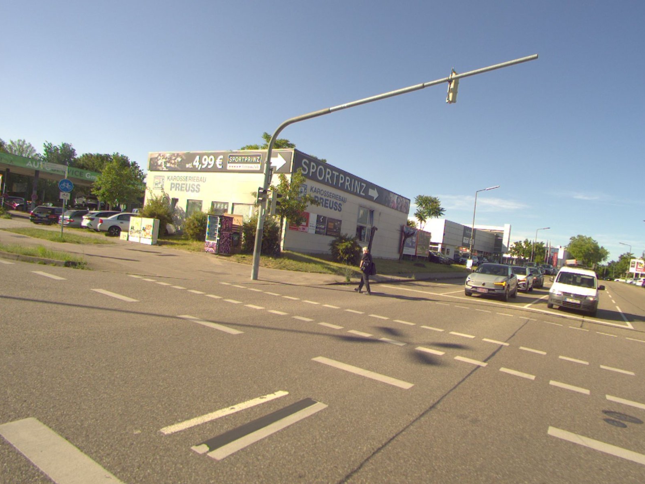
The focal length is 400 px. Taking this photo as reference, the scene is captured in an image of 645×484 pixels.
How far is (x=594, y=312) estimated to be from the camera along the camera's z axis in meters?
14.9

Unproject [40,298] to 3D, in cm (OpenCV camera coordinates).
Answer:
(-509, 98, 753)

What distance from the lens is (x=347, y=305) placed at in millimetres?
11115

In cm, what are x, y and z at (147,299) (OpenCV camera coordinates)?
(-377, 119, 883)

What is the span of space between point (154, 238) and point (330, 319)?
17.3 metres

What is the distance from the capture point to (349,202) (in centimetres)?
3018

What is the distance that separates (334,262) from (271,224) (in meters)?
4.75

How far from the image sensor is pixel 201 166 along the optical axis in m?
29.0

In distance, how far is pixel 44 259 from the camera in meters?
12.8

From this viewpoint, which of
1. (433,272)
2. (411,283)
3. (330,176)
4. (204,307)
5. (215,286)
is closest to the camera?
(204,307)

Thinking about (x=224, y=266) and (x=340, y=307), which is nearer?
(x=340, y=307)

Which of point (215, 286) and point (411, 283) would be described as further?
point (411, 283)

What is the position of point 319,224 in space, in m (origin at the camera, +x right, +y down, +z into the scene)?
(-0.17, -1.12, 27.27)

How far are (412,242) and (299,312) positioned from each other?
32588 mm

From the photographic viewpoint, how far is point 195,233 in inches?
974

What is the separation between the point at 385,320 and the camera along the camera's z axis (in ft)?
30.7

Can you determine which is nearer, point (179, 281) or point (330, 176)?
point (179, 281)

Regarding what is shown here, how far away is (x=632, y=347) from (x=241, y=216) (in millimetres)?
17609

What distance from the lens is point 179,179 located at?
30694 millimetres

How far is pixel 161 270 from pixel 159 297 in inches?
218

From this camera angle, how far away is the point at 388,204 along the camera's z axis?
1400 inches

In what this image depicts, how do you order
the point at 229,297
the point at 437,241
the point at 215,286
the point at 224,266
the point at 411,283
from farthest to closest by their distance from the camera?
the point at 437,241, the point at 411,283, the point at 224,266, the point at 215,286, the point at 229,297

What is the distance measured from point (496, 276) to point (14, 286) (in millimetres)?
16648
